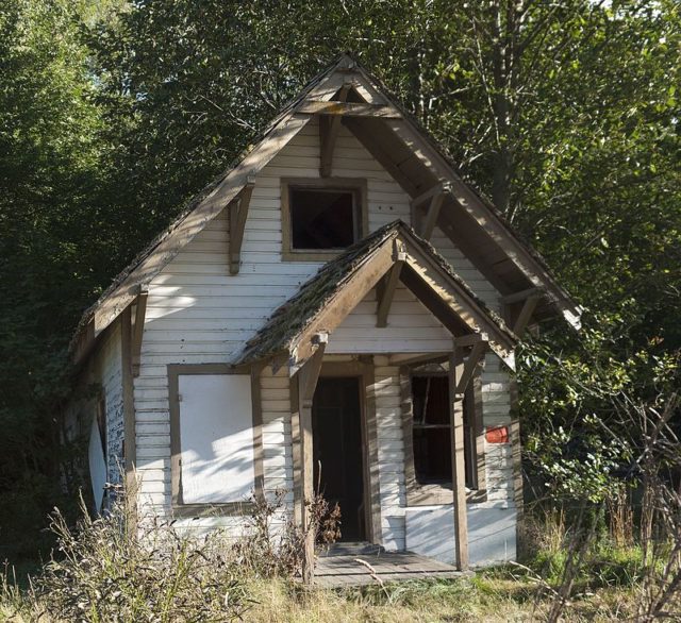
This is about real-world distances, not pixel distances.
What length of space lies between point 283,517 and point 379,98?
5.03m

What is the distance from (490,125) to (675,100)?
282cm

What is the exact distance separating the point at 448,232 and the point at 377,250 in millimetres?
2727

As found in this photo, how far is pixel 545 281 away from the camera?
1186 centimetres

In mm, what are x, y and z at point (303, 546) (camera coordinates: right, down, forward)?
(-370, 2374, 9891)

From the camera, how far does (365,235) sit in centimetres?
1259

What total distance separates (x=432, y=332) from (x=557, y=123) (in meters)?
4.44

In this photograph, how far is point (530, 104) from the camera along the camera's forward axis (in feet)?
47.3

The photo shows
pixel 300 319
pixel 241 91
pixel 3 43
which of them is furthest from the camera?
pixel 3 43

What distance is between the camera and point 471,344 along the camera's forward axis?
1053 centimetres

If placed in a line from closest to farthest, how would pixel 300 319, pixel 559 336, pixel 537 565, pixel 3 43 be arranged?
pixel 300 319, pixel 537 565, pixel 559 336, pixel 3 43

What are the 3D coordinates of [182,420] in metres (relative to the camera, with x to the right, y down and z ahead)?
(-1.83, 1.26, 11.39)

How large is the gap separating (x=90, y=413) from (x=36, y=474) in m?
2.10

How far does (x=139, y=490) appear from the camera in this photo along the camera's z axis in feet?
35.5

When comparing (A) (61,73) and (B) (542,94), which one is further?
(A) (61,73)

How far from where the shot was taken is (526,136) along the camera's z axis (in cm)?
1385

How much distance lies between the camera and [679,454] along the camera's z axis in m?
4.79

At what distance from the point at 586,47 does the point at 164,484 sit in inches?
339

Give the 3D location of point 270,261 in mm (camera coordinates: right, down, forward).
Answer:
(-859, -623, 12109)

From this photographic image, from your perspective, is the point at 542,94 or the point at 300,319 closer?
the point at 300,319

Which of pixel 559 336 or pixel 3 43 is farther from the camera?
pixel 3 43

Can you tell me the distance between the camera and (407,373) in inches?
491

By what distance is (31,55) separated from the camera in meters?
21.1
